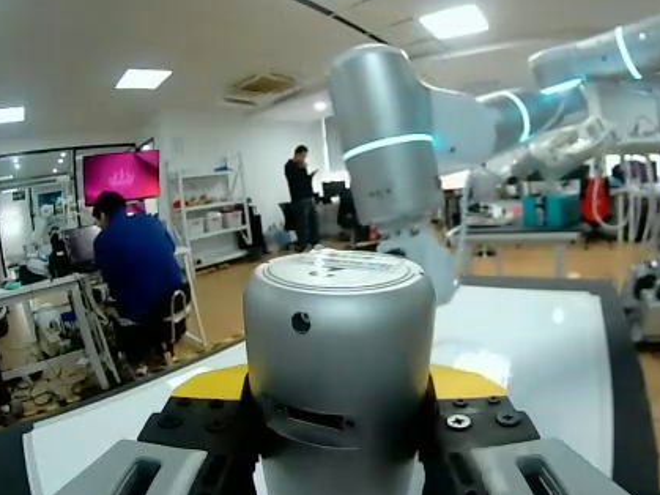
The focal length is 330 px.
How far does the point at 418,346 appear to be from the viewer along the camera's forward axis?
78 mm

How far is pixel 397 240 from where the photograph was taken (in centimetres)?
33.3

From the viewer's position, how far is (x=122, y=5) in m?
1.691

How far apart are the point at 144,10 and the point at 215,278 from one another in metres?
3.402

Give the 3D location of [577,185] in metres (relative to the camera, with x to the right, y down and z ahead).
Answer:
(3.332, -0.788, 3.547)

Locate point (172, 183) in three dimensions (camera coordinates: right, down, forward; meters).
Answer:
(-2.438, -0.947, 4.678)

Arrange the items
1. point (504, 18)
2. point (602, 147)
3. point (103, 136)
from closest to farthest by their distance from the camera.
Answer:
point (602, 147)
point (504, 18)
point (103, 136)

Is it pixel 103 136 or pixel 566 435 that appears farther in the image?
pixel 103 136

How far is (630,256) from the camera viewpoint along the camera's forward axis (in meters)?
2.590

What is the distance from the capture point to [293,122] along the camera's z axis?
5876 mm

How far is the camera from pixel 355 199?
351 mm

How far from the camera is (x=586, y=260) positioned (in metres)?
2.794

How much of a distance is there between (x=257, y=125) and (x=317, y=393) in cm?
593.5

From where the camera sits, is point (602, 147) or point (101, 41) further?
point (101, 41)

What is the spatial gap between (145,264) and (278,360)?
1656 mm

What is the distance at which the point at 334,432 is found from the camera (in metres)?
0.073

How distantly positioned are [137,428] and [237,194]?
5313mm

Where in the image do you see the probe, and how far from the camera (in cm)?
(339, 323), 7.1 cm
